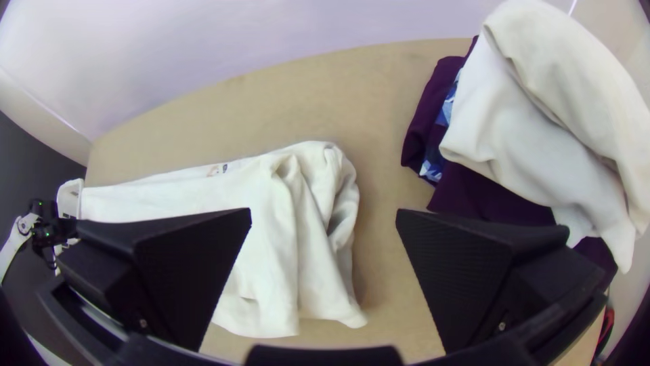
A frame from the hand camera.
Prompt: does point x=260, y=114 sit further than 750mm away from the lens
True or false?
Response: False.

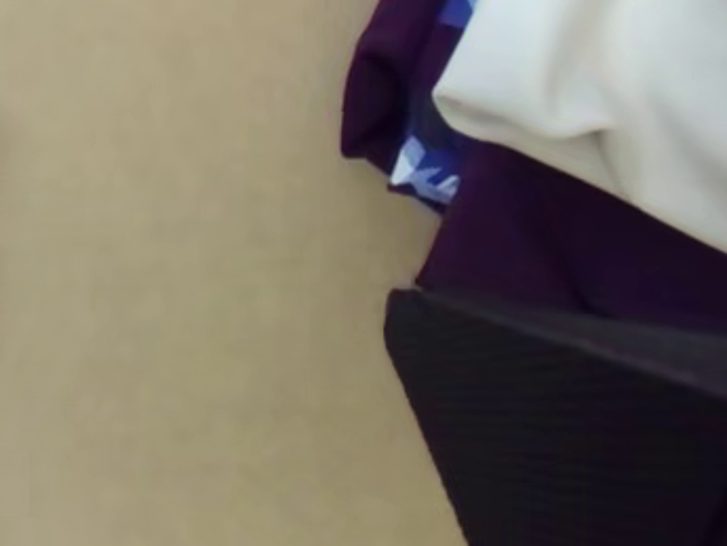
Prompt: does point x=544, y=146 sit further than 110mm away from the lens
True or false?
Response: True.

